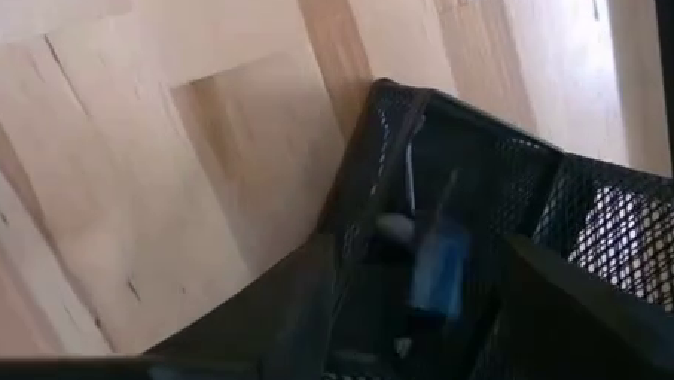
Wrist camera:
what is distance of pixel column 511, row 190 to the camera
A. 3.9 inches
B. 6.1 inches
B.
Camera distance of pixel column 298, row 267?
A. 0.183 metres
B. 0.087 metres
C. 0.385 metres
B.
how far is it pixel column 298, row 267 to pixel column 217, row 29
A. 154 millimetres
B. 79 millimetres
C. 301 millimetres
B.
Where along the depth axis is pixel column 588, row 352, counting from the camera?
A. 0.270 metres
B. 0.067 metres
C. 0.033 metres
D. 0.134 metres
B.
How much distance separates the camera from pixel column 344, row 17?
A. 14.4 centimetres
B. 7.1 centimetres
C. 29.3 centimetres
A.
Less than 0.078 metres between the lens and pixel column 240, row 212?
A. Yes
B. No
B.
